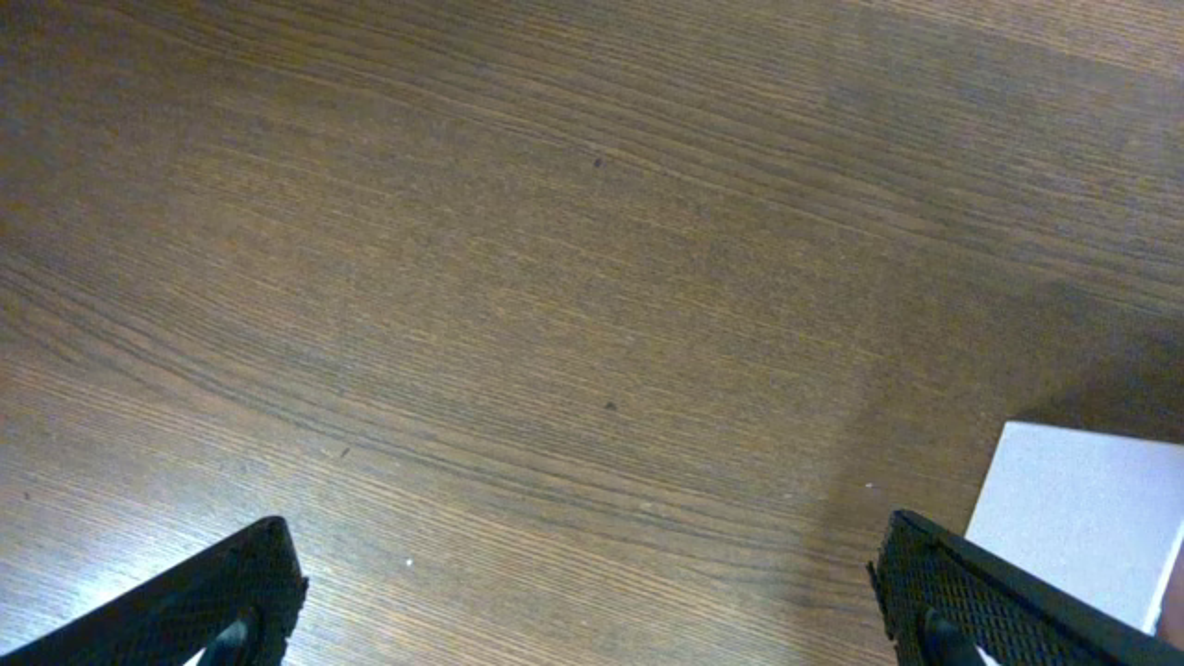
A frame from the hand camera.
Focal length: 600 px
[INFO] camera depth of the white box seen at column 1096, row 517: 7.8 inches
